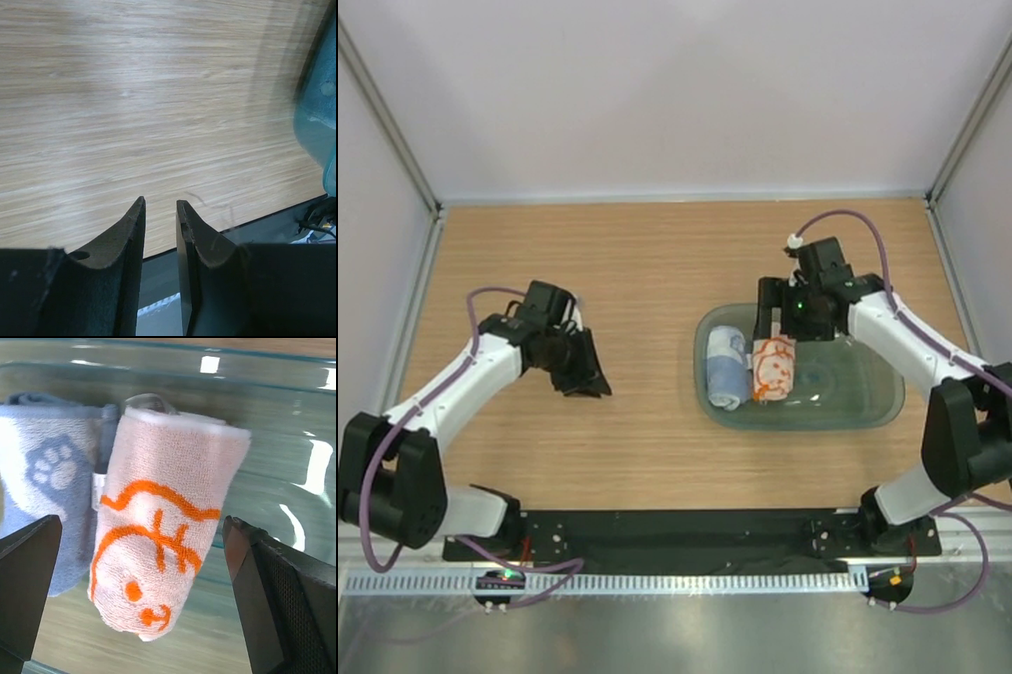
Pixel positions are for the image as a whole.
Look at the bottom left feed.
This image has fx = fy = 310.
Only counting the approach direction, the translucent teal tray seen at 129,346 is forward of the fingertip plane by 12 cm.
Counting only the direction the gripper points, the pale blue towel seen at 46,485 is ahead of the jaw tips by 4 cm.
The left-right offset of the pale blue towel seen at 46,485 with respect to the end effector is 6 cm to the left.
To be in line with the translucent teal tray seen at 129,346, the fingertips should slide 1 cm to the left.
